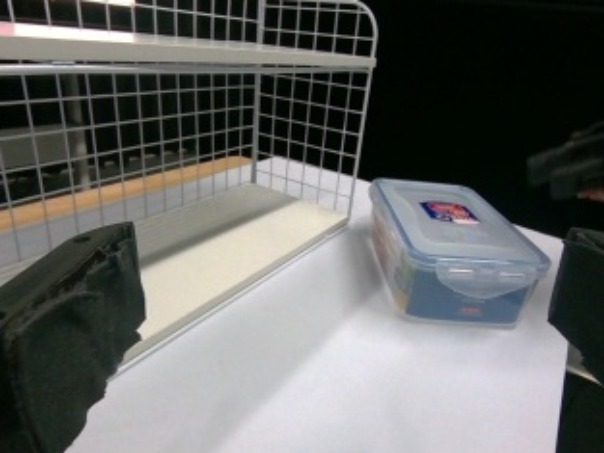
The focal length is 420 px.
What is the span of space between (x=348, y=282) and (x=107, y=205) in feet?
0.965

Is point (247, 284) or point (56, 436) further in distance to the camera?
point (247, 284)

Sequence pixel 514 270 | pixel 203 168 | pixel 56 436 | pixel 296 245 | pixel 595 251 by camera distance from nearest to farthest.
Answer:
pixel 56 436 < pixel 595 251 < pixel 514 270 < pixel 296 245 < pixel 203 168

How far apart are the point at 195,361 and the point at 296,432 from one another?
0.088 m

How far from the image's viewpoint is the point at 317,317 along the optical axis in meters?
0.350

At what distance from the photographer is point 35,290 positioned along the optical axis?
61 millimetres

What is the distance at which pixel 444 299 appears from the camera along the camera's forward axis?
34.0 centimetres

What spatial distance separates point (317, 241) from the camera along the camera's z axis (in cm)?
46.8

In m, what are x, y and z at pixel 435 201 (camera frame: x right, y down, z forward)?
(0.138, -0.026, 0.433)

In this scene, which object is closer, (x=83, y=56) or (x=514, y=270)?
(x=83, y=56)

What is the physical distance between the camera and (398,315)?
0.365 metres

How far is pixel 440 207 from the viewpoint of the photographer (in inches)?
16.49

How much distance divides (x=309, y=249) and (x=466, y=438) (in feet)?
0.793

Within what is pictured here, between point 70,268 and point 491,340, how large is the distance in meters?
0.348

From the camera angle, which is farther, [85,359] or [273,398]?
[273,398]

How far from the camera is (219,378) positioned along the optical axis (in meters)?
0.279

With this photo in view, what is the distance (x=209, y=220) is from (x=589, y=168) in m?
0.367

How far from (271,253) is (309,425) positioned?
0.637 ft

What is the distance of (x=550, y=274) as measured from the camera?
1.503 ft

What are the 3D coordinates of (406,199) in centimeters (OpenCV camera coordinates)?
(10.8, -2.8, 43.3)

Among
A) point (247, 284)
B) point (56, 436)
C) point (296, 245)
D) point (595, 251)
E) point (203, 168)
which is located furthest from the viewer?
point (203, 168)

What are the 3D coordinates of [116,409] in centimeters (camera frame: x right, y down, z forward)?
(-11.0, 10.9, 24.9)

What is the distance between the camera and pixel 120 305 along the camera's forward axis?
79mm
